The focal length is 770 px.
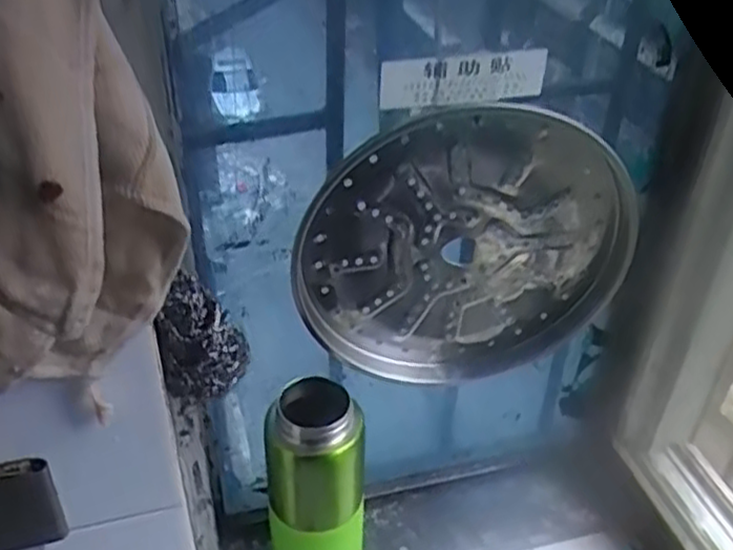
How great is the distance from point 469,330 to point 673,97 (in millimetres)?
221

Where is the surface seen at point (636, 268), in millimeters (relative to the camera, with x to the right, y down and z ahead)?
(220, -6, 627)

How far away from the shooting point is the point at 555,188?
529 mm

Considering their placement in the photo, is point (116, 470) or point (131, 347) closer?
point (131, 347)

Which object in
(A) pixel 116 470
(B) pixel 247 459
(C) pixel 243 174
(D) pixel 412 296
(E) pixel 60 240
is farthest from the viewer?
(B) pixel 247 459

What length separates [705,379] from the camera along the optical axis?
0.678 meters

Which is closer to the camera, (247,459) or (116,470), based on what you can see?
(116,470)

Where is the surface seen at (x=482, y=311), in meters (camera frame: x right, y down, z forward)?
(0.087, 0.027, 0.579)

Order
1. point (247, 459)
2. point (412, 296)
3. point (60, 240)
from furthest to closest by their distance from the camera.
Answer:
1. point (247, 459)
2. point (412, 296)
3. point (60, 240)

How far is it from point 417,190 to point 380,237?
45mm

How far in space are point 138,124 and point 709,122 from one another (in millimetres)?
415

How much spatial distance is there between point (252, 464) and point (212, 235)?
0.222m

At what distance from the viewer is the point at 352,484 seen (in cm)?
55.6

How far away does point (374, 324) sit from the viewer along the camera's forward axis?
574 millimetres

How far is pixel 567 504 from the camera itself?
2.259 feet

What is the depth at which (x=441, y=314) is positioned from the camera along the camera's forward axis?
0.573 metres

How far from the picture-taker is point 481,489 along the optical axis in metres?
0.701

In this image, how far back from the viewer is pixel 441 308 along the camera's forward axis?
570mm

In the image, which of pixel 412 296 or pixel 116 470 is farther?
pixel 412 296

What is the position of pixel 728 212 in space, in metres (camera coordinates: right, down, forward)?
(0.273, -0.047, 0.581)

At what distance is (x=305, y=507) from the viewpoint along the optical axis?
0.559m

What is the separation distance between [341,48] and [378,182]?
9.7cm

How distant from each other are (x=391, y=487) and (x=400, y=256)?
25.6 cm
